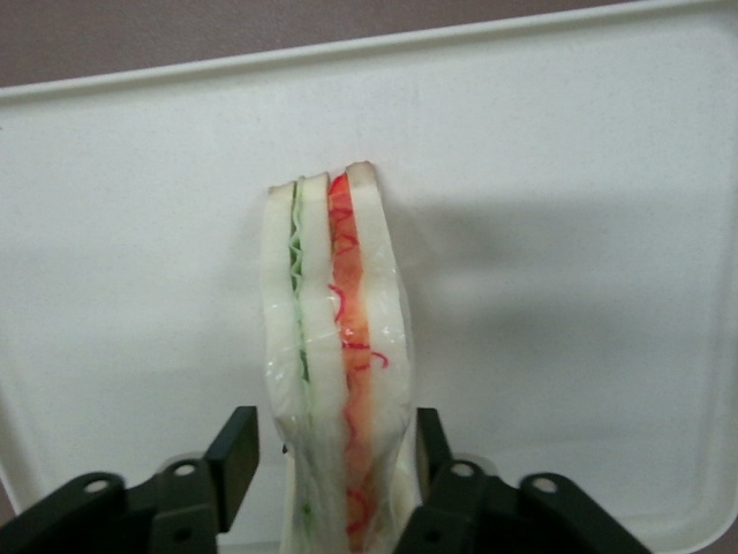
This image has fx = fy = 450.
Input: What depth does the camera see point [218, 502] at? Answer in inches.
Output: 4.6 inches
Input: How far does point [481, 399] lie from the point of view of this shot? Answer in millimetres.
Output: 223 millimetres
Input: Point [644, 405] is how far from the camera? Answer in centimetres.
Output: 22.3 centimetres
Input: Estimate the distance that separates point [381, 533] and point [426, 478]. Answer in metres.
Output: 0.043 metres
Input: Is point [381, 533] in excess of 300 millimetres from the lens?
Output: Nope
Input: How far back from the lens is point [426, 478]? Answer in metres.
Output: 0.123 metres
